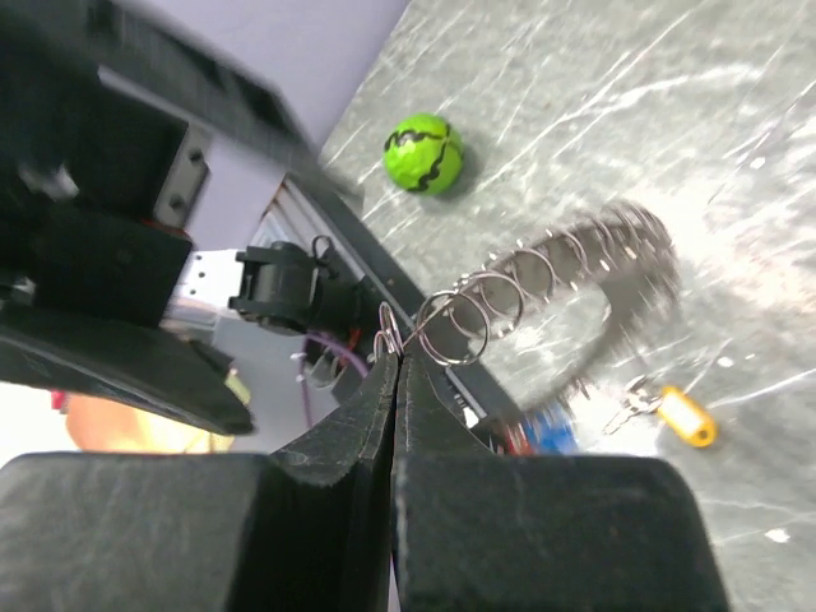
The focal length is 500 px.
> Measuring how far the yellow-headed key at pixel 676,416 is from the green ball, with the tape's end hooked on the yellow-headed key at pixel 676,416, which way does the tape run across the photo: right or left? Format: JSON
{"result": "left"}
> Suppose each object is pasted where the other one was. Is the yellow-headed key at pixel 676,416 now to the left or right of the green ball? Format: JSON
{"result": "left"}
